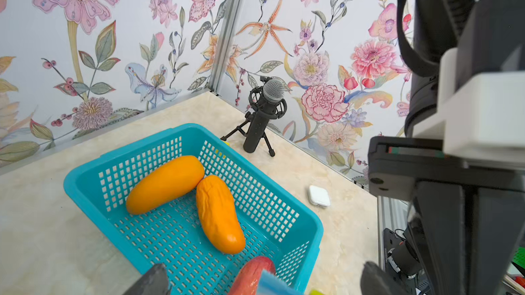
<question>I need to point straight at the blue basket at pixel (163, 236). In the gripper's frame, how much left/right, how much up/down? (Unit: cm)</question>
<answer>left: 17.9, down: 21.7</answer>
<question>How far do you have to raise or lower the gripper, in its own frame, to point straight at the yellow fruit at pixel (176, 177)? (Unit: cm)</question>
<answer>down: 14.0</answer>
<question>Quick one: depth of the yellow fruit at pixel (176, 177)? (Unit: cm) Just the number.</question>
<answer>41.0</answer>
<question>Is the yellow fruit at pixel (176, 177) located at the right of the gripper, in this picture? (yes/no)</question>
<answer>no</answer>
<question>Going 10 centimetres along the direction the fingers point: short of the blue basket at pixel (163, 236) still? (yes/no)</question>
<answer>yes</answer>
